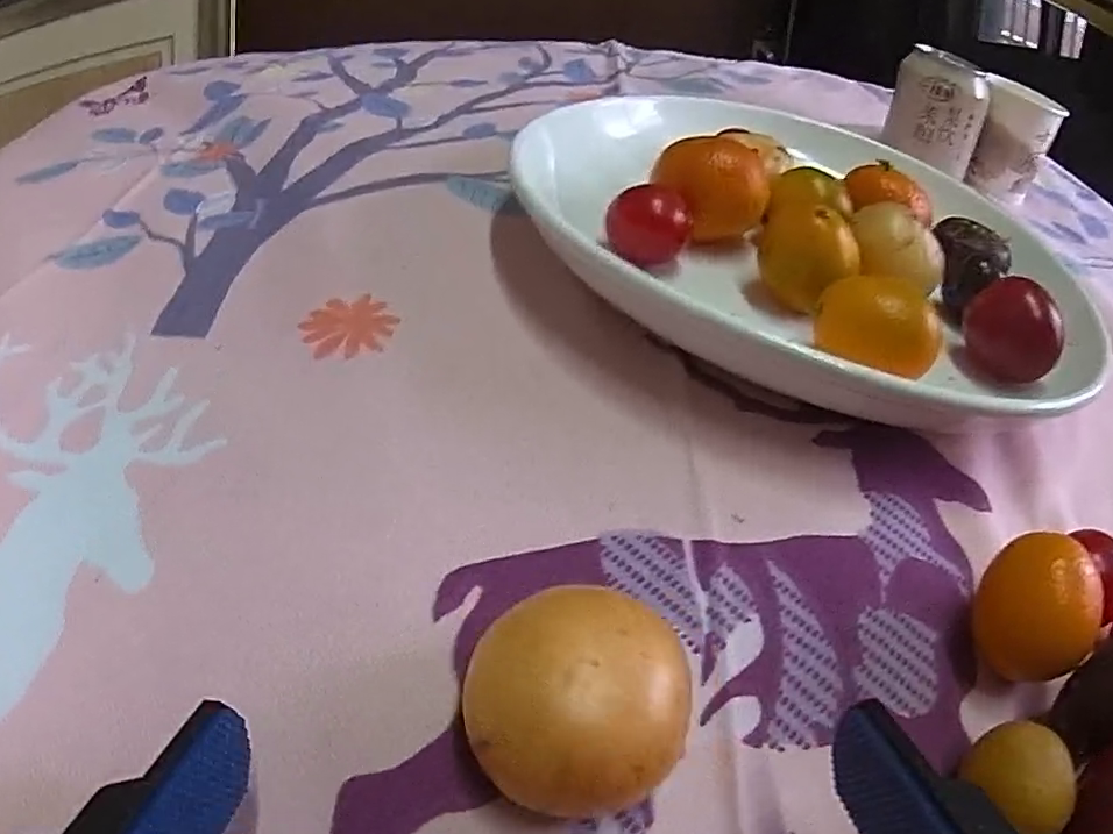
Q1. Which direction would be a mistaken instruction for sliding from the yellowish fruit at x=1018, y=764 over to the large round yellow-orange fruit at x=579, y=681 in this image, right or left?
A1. right

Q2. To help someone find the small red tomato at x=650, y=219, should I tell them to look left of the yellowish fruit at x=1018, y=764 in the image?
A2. yes

